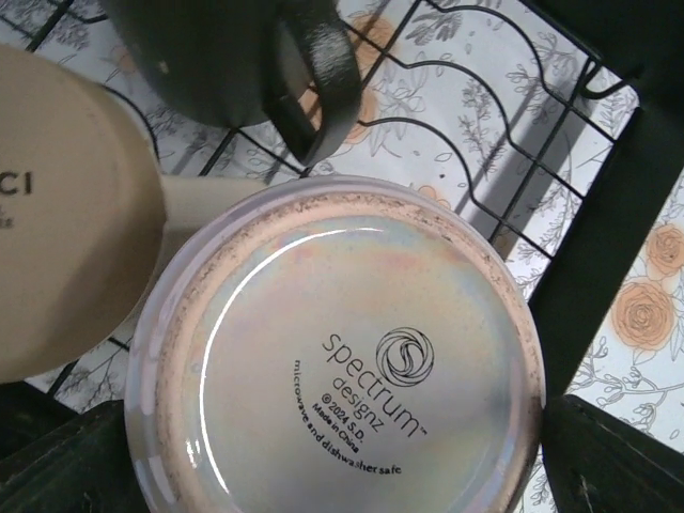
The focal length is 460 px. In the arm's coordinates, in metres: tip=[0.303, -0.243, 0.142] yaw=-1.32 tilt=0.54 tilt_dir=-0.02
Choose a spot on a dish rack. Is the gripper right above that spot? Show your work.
Dish rack: at (659, 68)
Spot straight below the gripper: (338, 422)
Offset right in the image ≈ 0.172 m
Offset up in the image ≈ 0.131 m
Image right, in the arm's axes = (cos(yaw), sin(yaw)) = (cos(-1.32), sin(-1.32)) = (0.248, -0.969)
Image up, in the arm's axes = (-sin(yaw), cos(yaw)) = (0.969, 0.248)
Move = offset right × image right + offset up × image up = 0.172 × (0.248, -0.969) + 0.131 × (0.969, 0.248) = (0.170, -0.134) m
Goal = tip + move = (0.303, -0.243) + (0.170, -0.134) = (0.473, -0.377) m
Distance to move = √(0.170² + (-0.134)²) = 0.216 m
Lined up (within 0.02 m)? 0.216 ≥ 0.02, so no
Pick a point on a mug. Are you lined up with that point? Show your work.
Mug: at (232, 56)
Spot straight below the gripper: (338, 422)
Offset right in the image ≈ -0.025 m
Offset up in the image ≈ 0.102 m
Image right, in the arm's axes = (cos(yaw), sin(yaw)) = (cos(-1.32), sin(-1.32)) = (0.248, -0.969)
Image up, in the arm's axes = (-sin(yaw), cos(yaw)) = (0.969, 0.248)
Move = offset right × image right + offset up × image up = -0.025 × (0.248, -0.969) + 0.102 × (0.969, 0.248) = (0.093, 0.050) m
Goal = tip + move = (0.303, -0.243) + (0.093, 0.050) = (0.396, -0.193) m
Distance to move = √(0.093² + 0.050²) = 0.106 m
Lined up (within 0.02 m)? 0.106 ≥ 0.02, so no
